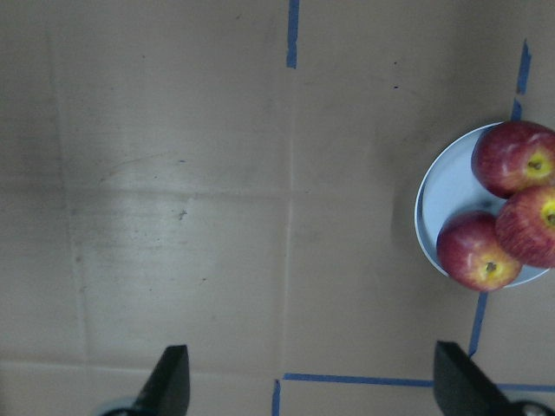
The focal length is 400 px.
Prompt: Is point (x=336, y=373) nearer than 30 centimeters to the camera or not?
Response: No.

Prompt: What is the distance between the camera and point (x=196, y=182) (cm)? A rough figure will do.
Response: 44

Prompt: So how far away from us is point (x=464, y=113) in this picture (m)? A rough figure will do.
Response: 0.41

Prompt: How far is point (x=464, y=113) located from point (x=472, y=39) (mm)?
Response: 72

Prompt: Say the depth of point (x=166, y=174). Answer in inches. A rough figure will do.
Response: 17

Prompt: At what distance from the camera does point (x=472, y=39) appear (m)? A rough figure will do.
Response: 0.40

